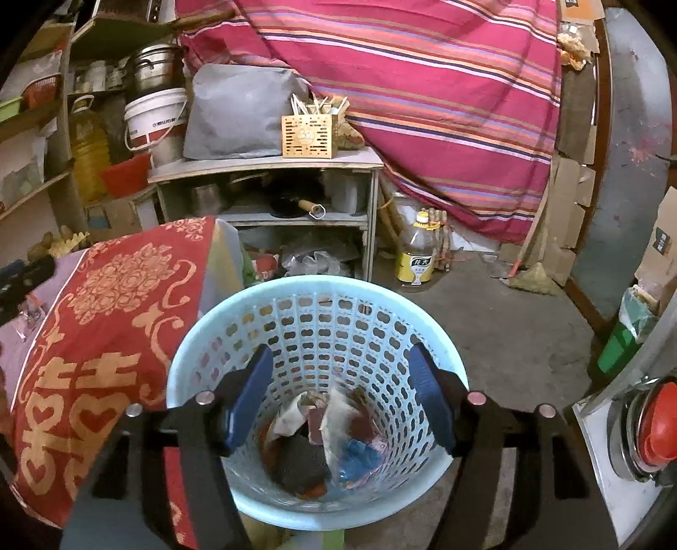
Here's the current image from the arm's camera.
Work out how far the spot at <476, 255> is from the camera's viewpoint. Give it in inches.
52.8
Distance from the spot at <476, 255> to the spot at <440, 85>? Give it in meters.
0.933
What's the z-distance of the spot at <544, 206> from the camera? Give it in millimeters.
1029
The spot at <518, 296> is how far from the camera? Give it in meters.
1.060
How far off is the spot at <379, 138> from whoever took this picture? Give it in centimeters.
92.1
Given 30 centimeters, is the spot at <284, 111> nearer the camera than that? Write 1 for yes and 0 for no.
0
